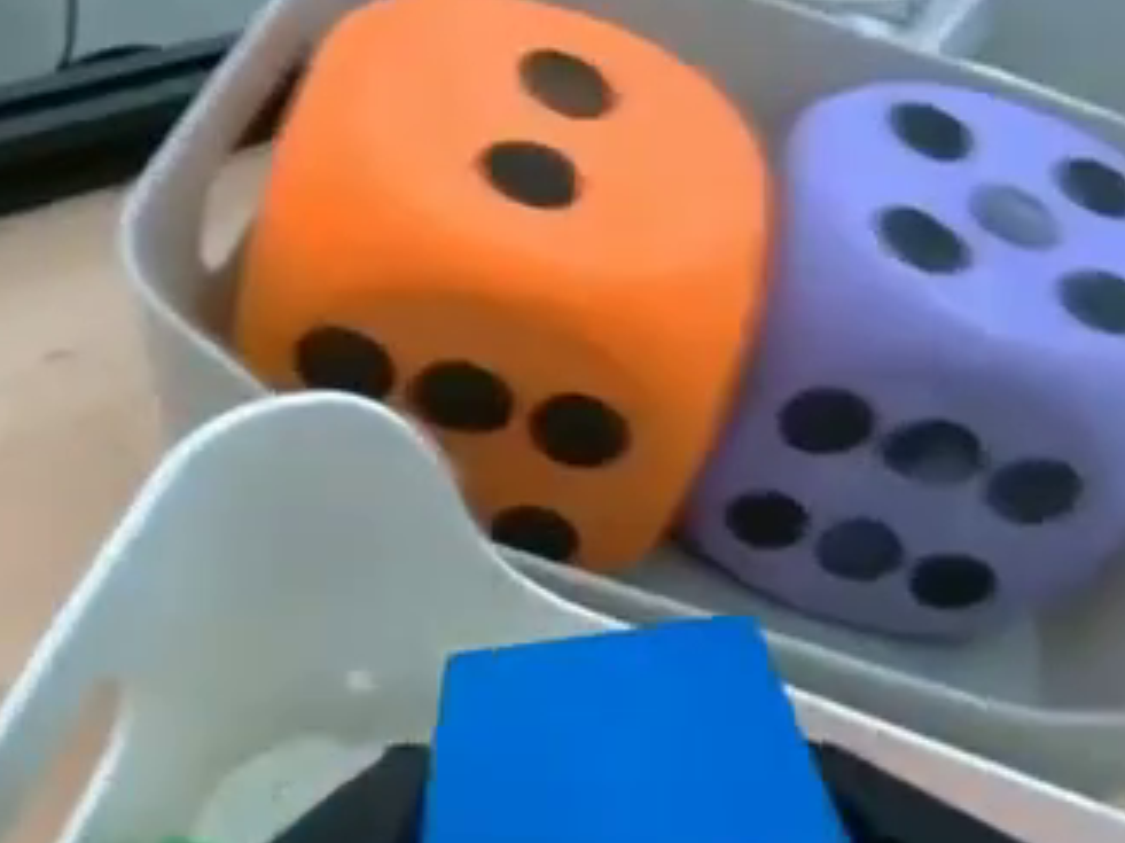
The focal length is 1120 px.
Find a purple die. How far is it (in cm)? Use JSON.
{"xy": [978, 383], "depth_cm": 18.0}
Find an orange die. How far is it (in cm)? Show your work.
Pixel: (504, 266)
Opposite edges: (268, 172), (740, 353)
Apparent span = sqrt((740 - 268)**2 + (353 - 172)**2) = 506 px
Real span ~ 7.6 cm
Distance = focal length * real span / apparent span = 1120 * 7.6 / 506 = 16.8 cm
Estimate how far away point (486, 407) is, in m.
0.17
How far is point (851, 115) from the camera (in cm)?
20.3
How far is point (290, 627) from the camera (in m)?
0.17
